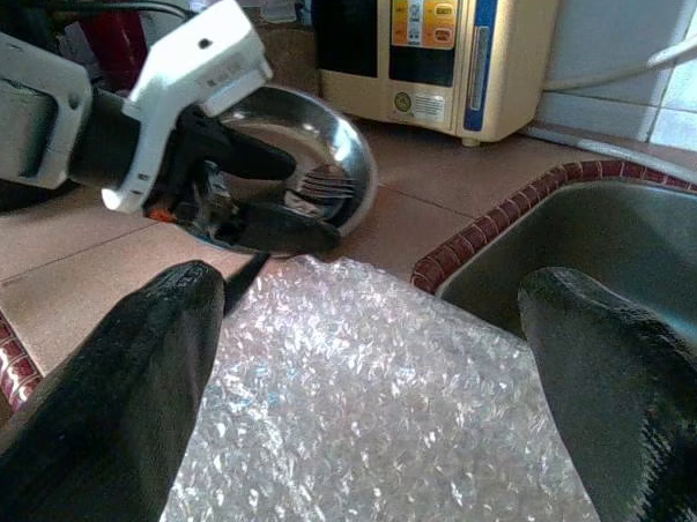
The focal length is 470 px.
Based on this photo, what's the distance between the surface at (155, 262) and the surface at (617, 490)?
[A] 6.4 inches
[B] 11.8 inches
B
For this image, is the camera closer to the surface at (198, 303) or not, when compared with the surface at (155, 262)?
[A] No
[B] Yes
B
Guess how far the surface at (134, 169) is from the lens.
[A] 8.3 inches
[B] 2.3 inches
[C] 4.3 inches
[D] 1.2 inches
A
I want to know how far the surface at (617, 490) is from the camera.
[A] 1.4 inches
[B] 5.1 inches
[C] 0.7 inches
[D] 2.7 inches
D
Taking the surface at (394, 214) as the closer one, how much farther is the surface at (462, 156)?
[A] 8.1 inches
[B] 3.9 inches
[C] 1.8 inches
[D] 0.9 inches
B
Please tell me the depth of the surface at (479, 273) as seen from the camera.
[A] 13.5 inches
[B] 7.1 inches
A
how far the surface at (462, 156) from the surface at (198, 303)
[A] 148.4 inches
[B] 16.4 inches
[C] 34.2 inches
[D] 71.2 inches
B
